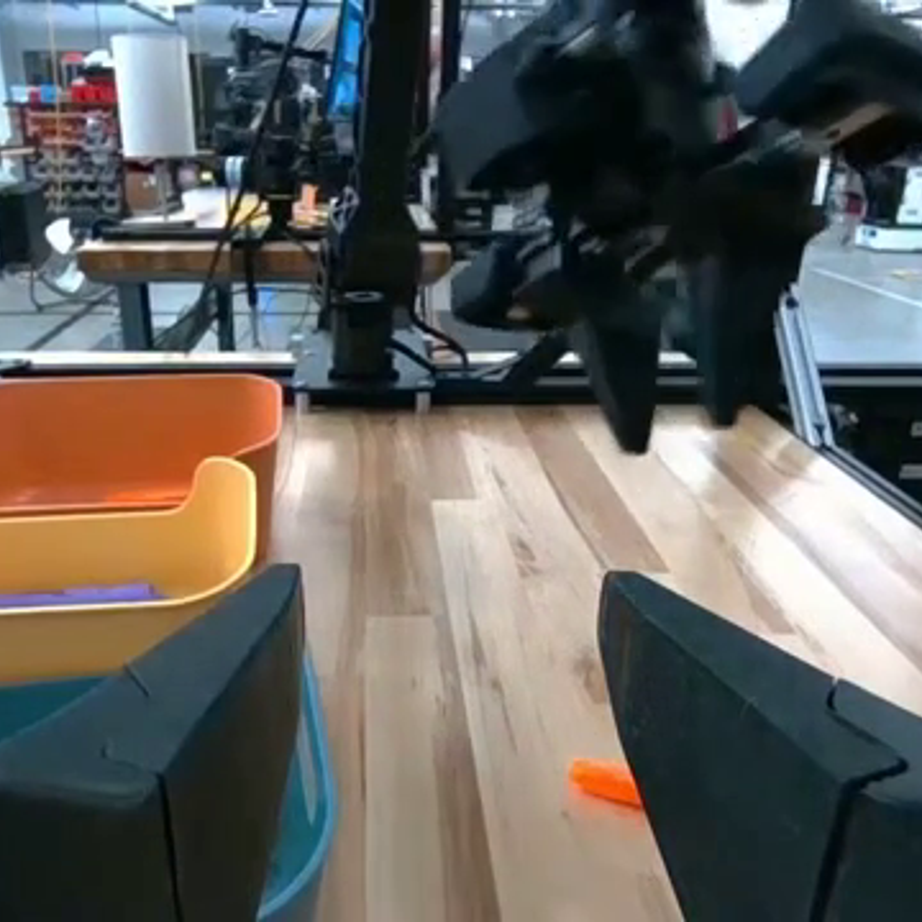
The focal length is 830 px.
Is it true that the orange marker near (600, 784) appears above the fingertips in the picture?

No.

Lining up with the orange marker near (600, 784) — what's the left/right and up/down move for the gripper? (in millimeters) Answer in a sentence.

The horizontal and vertical correction to target the orange marker near (600, 784) is 70 millimetres right and 175 millimetres down.

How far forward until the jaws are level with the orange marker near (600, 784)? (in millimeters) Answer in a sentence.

In the gripper's forward direction, the gap from the tips to the orange marker near (600, 784) measures 169 millimetres.

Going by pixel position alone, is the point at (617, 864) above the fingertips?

No.

